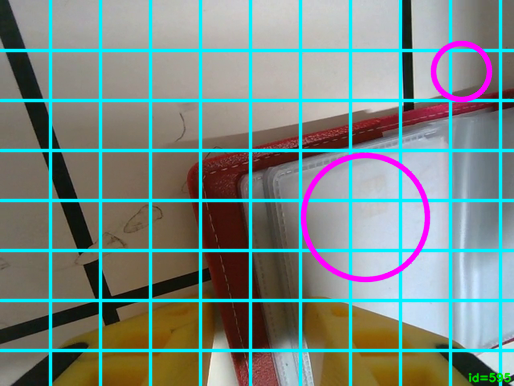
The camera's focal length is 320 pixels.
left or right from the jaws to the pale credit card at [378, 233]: Right.
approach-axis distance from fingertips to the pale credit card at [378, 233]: 1.1 cm.
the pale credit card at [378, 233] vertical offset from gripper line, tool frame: 2.0 cm up.
